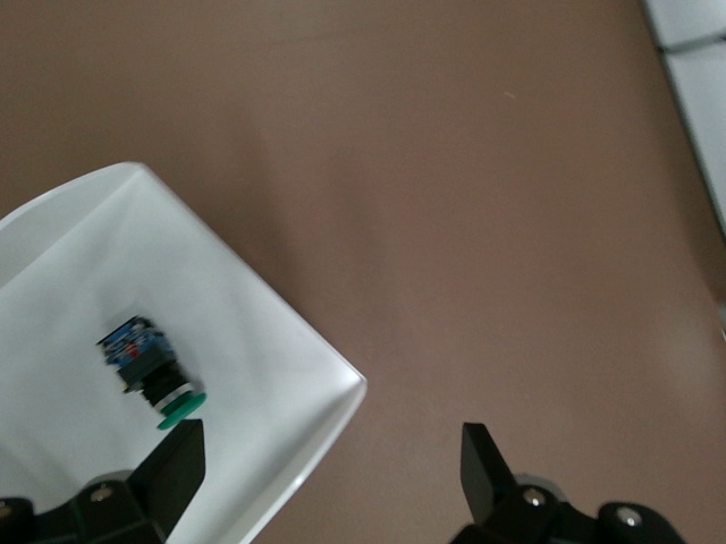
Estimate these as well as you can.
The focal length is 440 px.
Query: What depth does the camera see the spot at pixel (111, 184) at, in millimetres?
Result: 335 mm
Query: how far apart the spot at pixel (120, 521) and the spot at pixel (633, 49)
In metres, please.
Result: 0.635 m
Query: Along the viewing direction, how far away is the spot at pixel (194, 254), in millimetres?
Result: 348 mm
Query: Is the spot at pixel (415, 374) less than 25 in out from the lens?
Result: yes
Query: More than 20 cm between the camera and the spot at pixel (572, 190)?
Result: yes
